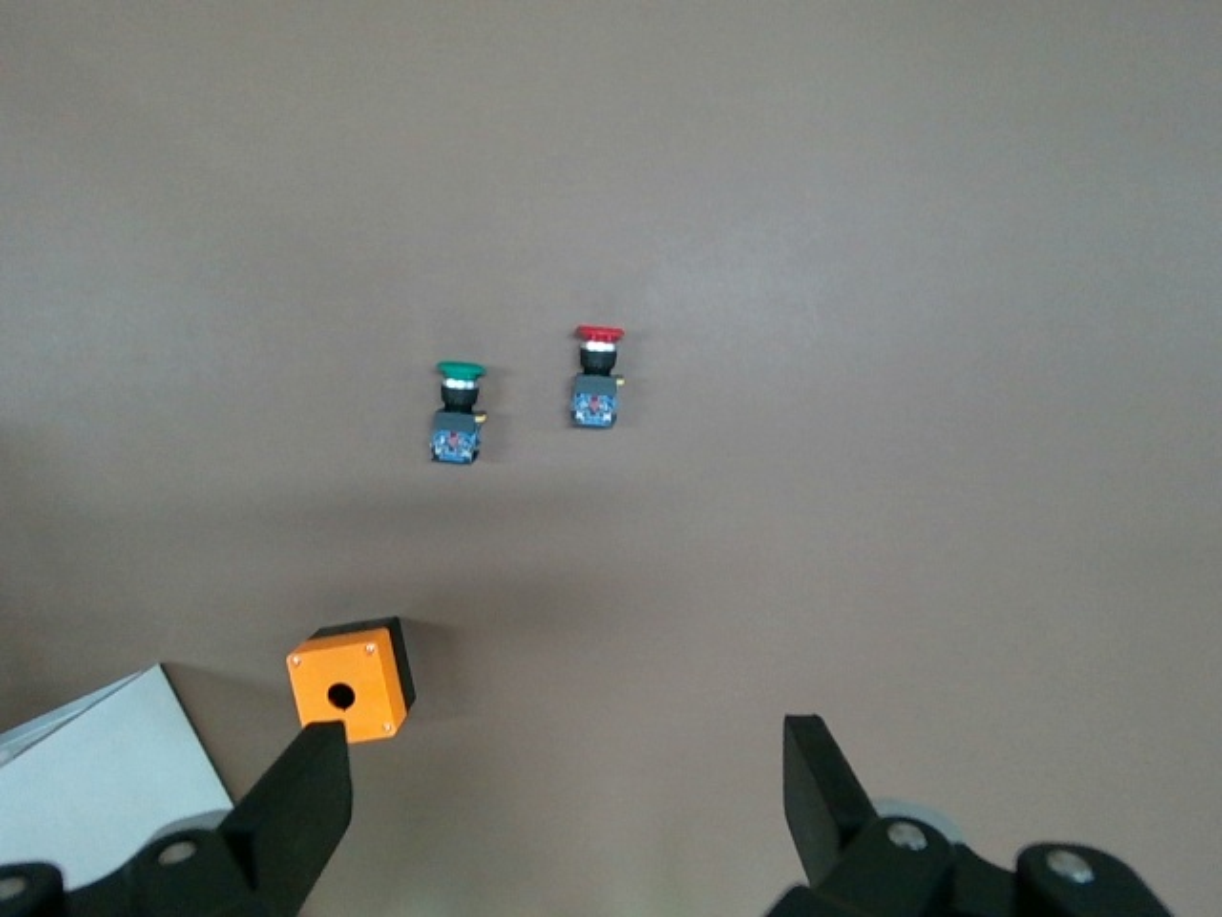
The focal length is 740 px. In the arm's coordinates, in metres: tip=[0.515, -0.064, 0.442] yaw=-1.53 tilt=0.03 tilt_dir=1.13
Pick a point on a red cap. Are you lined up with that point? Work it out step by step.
Red cap: at (596, 333)
Spot straight below the gripper: (610, 477)
Gap right in the picture ≈ -0.009 m
Gap up in the picture ≈ 0.115 m
Picture right, in the arm's axes = (cos(yaw), sin(yaw)) = (cos(-1.53), sin(-1.53)) = (0.041, -0.999)
Picture up, in the arm's axes = (-sin(yaw), cos(yaw)) = (0.999, 0.041)
Move = gap right * picture right + gap up * picture up = -0.009 * (0.041, -0.999) + 0.115 * (0.999, 0.041) = (0.115, 0.014) m
Goal = tip + move = (0.515, -0.064) + (0.115, 0.014) = (0.630, -0.050) m
Distance to move = sqrt(0.115^2 + 0.014^2) = 0.116 m
Lined up (within 0.02 m)? 0.116 >= 0.02, so no
